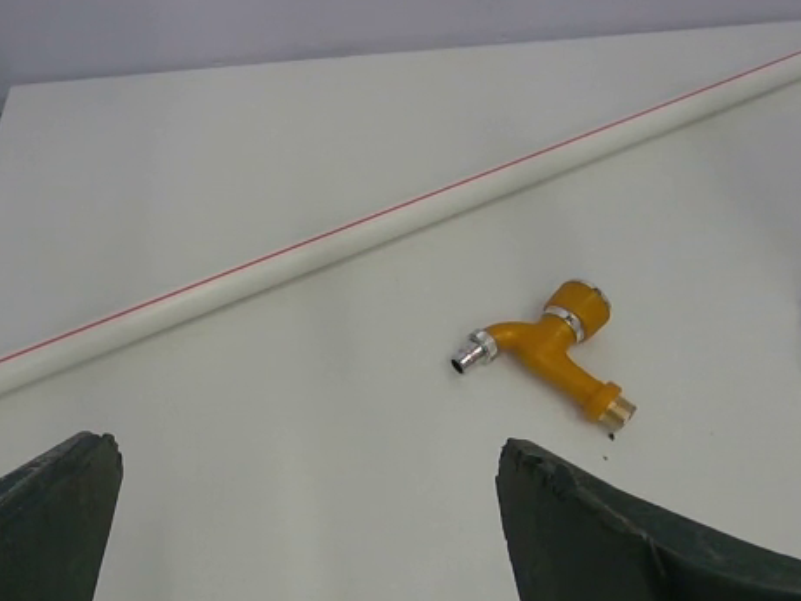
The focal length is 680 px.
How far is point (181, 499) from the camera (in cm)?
41.9
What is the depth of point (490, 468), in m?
0.42
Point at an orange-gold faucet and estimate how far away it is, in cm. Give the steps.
Location: (575, 310)
Edge pixels: (545, 379), (583, 282)
Apparent size = √((583 - 545)² + (379 - 282)²) = 104 px
True size ≈ 7.0 cm
Depth = focal length × true size / apparent size = 680 × 7.0 / 104 = 45.8 cm
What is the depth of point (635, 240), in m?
0.52
